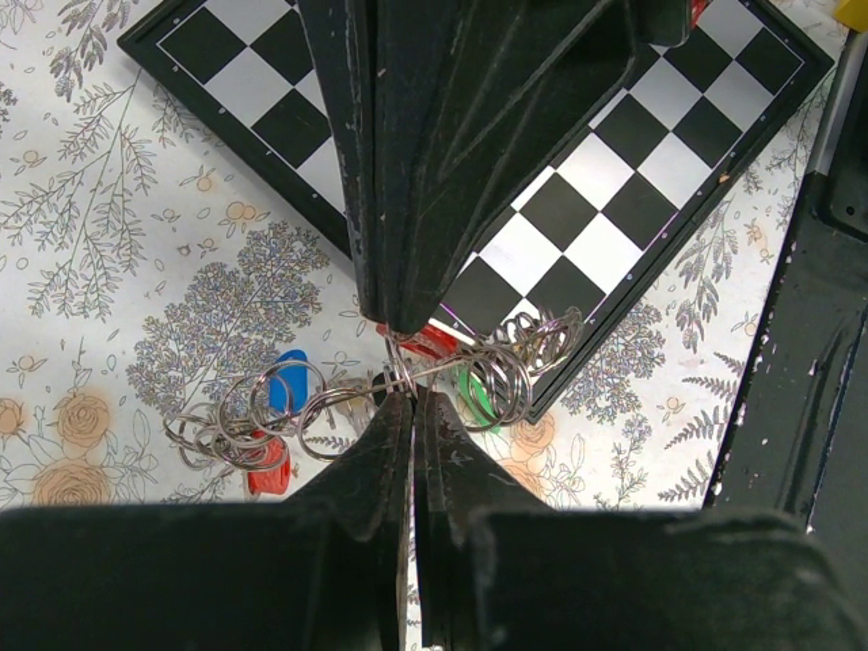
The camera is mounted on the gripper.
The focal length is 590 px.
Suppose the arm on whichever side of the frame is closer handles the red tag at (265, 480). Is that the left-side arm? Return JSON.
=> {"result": "yes"}
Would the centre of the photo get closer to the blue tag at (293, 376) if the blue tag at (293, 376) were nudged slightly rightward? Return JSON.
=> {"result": "yes"}
